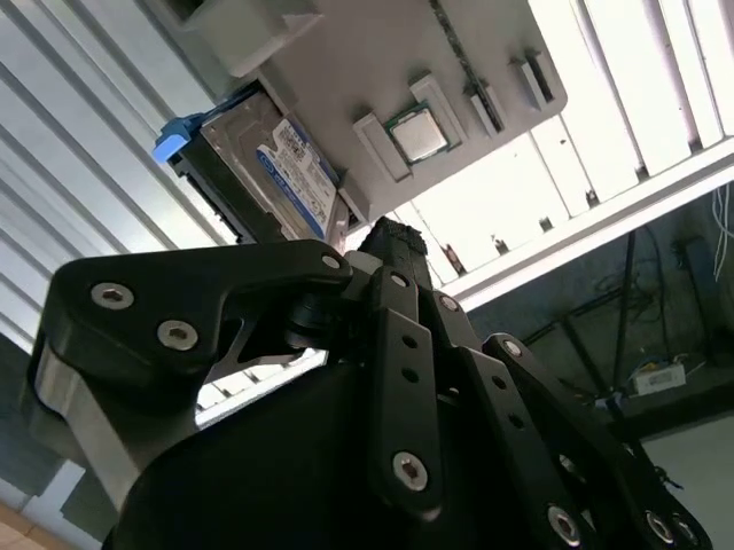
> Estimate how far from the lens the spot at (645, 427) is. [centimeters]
166.0cm
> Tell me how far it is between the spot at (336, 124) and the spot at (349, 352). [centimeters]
25.3cm
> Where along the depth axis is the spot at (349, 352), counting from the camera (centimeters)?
11.2cm
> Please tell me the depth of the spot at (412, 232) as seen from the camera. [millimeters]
173mm
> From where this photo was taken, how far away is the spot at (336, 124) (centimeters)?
33.0cm
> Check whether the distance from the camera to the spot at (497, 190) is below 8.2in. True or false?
false
